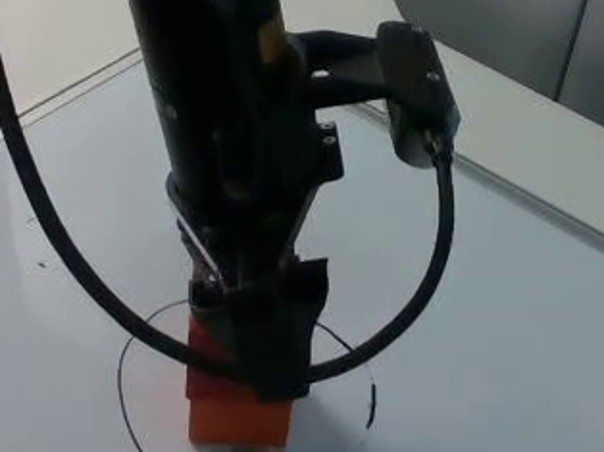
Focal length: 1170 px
1. Estimate depth: point (189, 216). Use cm. Roughly is fine. Answer in JSON.
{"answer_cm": 47}
2. What is the distance between point (154, 87) and point (2, 208), measured point to point in cm? Roughly is fine. Answer in JSON.
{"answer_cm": 28}
3. Distance between point (354, 16) and point (100, 116) please
Use cm. Roughly is fine. Answer in JSON.
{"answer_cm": 23}
4. Give me the depth of point (154, 87). Use cm. Roughly is fine. Answer in JSON.
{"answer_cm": 44}
5. Is point (558, 0) nearer the camera than point (2, 208), or is it the reverse? Answer in JSON.
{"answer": "point (2, 208)"}
6. In terms of depth, which comes first from the camera: point (354, 16) or point (83, 206)? Answer in JSON.
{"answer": "point (83, 206)"}
7. does point (100, 116) sit further than 200 cm away from the lens
Answer in JSON.
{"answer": false}
